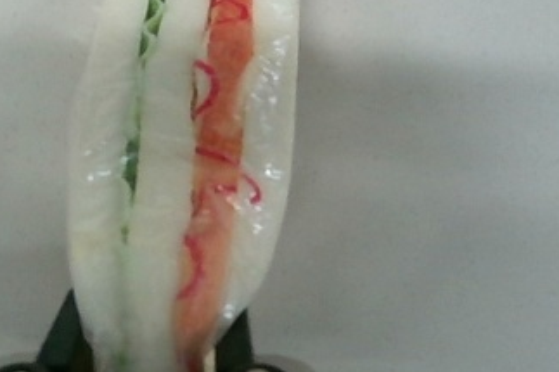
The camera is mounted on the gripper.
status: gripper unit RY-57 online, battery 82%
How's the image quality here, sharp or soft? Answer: It's a bit soft and grainy, with muted colours.
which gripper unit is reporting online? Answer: Unit RY-57 is the one reporting online.
how much the gripper must go left-right, up-down and front-back for touching the sandwich @ 189,151, in cm? Answer: Right 0.8 centimetres, then up 4.8 centimetres, then back 2.1 centimetres
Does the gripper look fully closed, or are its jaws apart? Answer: The jaws are apart, with one on each side of the wrapped item.
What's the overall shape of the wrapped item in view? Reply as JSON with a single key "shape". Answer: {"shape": "long, tapering toward the bottom of the image"}
